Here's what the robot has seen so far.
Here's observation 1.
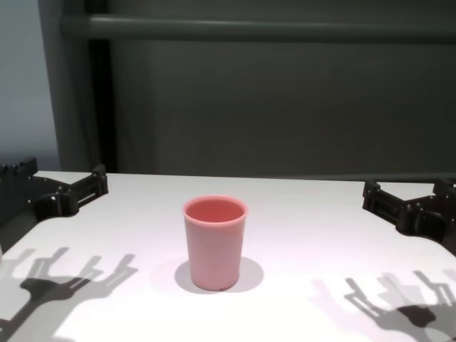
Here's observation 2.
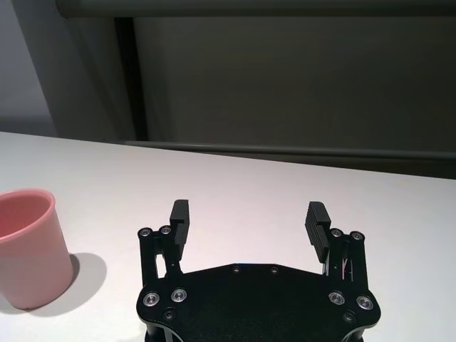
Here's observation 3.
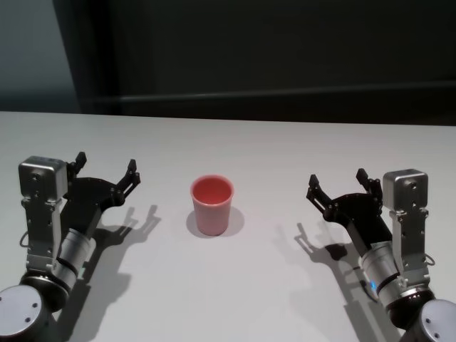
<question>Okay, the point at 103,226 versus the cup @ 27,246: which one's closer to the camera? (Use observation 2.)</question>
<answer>the cup @ 27,246</answer>
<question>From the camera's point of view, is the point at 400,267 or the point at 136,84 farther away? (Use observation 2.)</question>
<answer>the point at 136,84</answer>
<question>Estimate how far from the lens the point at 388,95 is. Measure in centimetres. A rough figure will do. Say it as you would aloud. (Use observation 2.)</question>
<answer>eighty-two centimetres</answer>
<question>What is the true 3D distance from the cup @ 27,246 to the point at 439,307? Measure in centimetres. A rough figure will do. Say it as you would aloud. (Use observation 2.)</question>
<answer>thirty-four centimetres</answer>
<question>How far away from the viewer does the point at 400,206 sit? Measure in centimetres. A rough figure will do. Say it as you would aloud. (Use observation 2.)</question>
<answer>thirty-six centimetres</answer>
